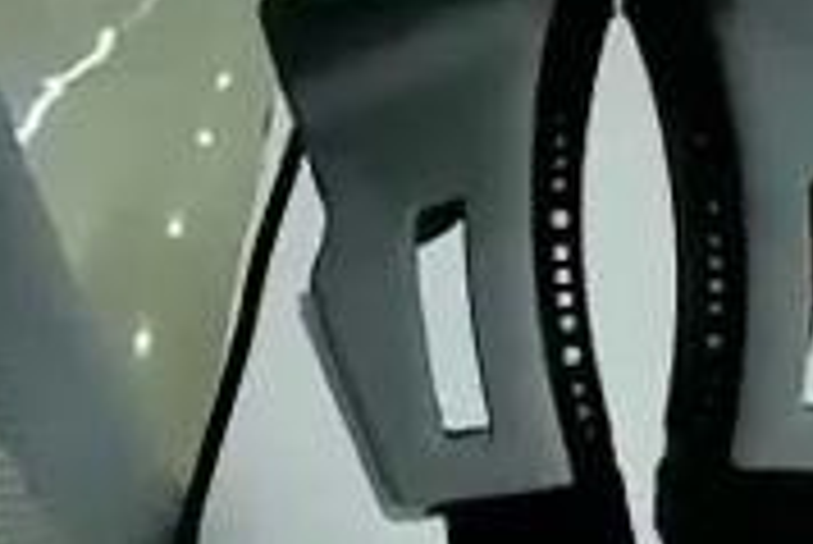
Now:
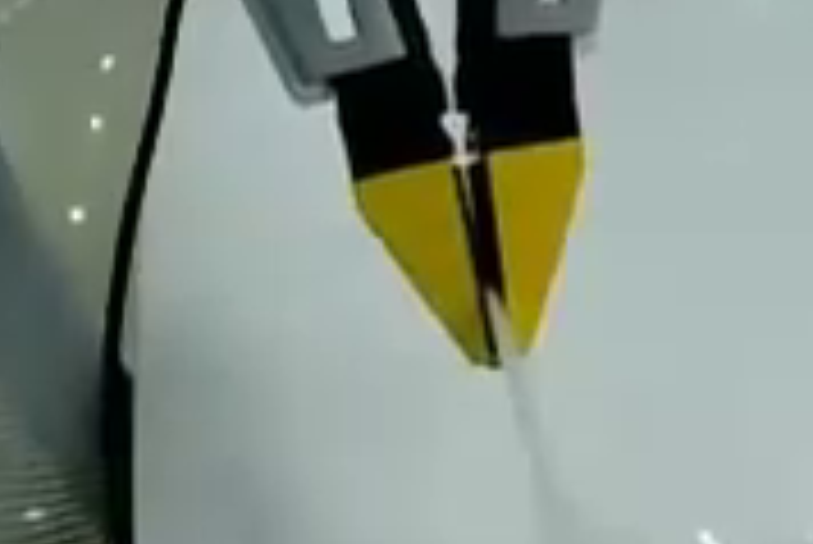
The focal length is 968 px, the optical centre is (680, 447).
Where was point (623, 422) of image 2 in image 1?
out of view
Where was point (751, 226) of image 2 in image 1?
out of view
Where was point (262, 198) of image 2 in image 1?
hidden
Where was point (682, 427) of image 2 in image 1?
out of view
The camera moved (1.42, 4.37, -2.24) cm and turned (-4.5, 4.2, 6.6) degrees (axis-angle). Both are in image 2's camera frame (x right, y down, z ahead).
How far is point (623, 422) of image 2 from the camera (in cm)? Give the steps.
Match in image 1: out of view, so can't triangulate
Depth ≈ 34.6 cm
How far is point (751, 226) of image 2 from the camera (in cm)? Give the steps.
Match in image 1: out of view, so can't triangulate
Depth ≈ 50.8 cm
